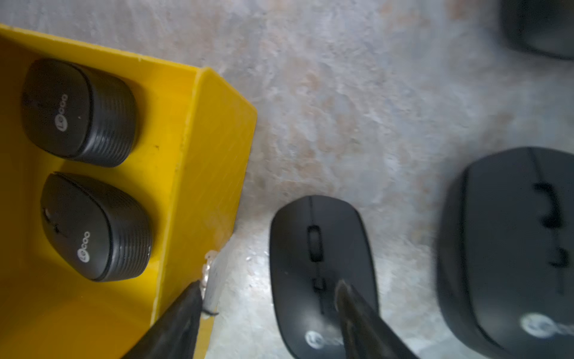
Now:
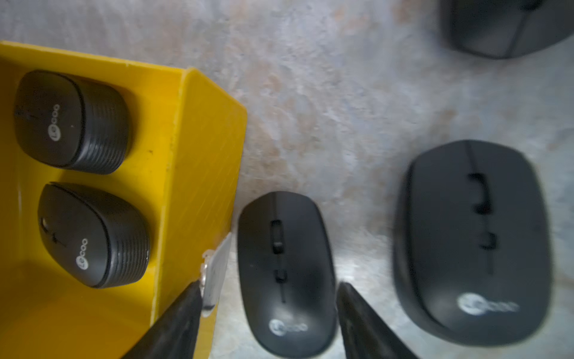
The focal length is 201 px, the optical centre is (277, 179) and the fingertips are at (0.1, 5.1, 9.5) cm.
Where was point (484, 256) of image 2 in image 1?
[553, 274]
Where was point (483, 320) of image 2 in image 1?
[549, 343]
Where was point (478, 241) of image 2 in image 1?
[546, 258]
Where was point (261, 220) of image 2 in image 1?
[296, 225]
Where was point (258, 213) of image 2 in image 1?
[294, 218]
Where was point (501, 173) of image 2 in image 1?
[572, 184]
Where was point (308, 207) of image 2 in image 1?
[349, 212]
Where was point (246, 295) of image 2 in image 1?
[279, 303]
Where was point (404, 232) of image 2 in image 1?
[456, 244]
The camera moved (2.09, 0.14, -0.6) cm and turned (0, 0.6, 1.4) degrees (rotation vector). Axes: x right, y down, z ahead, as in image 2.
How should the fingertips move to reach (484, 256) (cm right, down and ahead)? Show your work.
In image 1: (553, 274)
Lens distortion: small
Corrected for the turn = (553, 274) rotated by (0, -0.6, -1.4) degrees = (549, 266)
Parallax in x = 549 - 484 = 65 px
Pixels from centre = 549 - 277 = 272 px
Depth = (focal length * move right - pixels from centre * move ahead) / parallax = (201 * 2.09 - 272 * (-0.6)) / 65 = (420.09 - (-163.2)) / 65 = 583.29 / 65 = 9.0 cm
Right of the camera ≈ 9.3 cm
Down from the camera ≈ 3.2 cm
From the fingertips = (right, down, depth) - fingertips = (9.3, 3.2, 9.0) - (0.1, 5.1, 9.5) = (9.2, -1.9, -0.5) cm
Between the fingers? no
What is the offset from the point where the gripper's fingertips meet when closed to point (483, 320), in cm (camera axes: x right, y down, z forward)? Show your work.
In image 1: (549, 343)
Lens distortion: small
Corrected for the turn = (549, 343) rotated by (0, -0.6, -1.4) degrees = (547, 334)
Parallax in x = 547 - 483 = 64 px
Pixels from centre = 547 - 277 = 270 px
Depth = (focal length * move right - pixels from centre * move ahead) / parallax = (201 * 2.09 - 270 * (-0.6)) / 64 = (420.09 - (-162)) / 64 = 582.09 / 64 = 9.1 cm
Right of the camera ≈ 9.3 cm
Down from the camera ≈ 5.9 cm
From the fingertips = (right, down, depth) - fingertips = (9.3, 5.9, 9.1) - (0.1, 5.1, 9.5) = (9.2, 0.8, -0.4) cm
Between the fingers? no
